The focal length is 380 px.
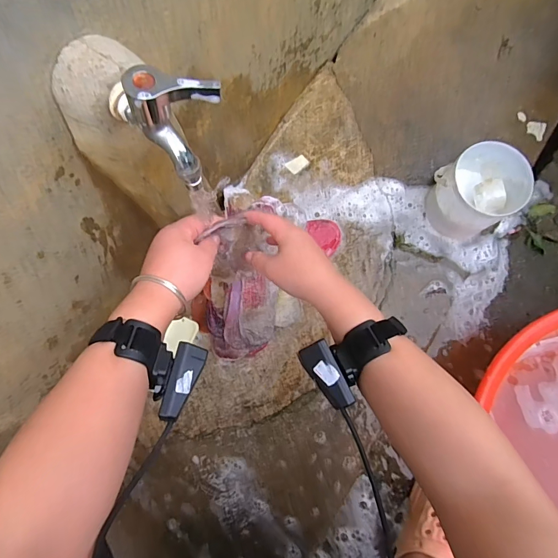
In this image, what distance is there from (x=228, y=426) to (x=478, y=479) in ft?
1.47

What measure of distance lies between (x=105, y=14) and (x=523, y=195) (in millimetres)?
638

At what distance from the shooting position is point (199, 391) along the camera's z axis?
65.7 centimetres

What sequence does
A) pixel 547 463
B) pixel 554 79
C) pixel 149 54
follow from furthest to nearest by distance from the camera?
pixel 554 79 > pixel 547 463 > pixel 149 54

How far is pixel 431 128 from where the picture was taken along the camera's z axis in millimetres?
781

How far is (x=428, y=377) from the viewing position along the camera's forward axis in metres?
0.33

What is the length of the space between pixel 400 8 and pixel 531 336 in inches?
28.91

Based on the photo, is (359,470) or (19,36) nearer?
(19,36)

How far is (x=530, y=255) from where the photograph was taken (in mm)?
706

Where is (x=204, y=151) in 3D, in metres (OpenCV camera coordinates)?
(-0.108, -0.185, 0.560)

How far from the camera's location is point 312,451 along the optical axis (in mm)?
641

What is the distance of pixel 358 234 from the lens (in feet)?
2.33

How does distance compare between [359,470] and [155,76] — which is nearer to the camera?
[155,76]

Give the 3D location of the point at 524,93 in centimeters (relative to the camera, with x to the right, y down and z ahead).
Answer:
(50.3, -37.9, 78.7)

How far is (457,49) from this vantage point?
2.698 ft

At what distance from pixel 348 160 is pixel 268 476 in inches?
23.46

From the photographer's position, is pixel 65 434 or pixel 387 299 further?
pixel 387 299

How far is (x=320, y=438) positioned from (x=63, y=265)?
18.73 inches

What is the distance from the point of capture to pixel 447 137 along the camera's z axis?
77.7 centimetres

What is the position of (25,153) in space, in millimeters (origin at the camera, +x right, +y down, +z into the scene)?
(-202, -100, 308)

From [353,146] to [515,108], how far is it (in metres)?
0.35

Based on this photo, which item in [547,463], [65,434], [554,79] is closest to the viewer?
[65,434]

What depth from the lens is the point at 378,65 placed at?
799 millimetres
